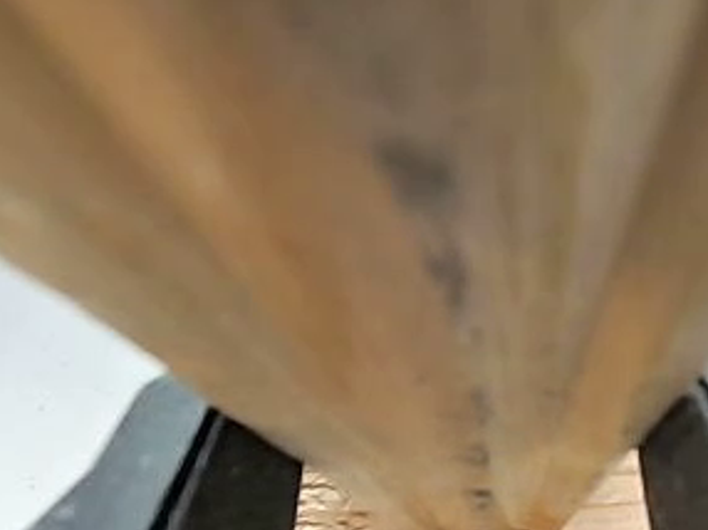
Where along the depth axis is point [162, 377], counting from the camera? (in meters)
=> 0.079 m.
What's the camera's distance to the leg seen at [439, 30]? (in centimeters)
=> 4.1 cm.
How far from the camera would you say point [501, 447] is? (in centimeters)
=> 7.5 cm.
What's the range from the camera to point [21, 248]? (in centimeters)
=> 5.7 cm.
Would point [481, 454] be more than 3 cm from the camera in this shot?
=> Yes.
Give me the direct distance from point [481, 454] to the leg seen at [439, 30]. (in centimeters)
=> 4.9 cm.
